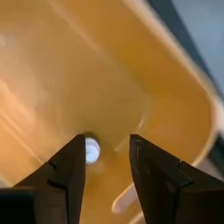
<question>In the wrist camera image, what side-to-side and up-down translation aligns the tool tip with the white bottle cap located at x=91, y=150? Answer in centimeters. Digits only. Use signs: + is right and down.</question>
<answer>(-0.9, +4.8)</answer>
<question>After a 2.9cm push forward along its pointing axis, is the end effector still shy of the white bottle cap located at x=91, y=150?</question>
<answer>yes</answer>
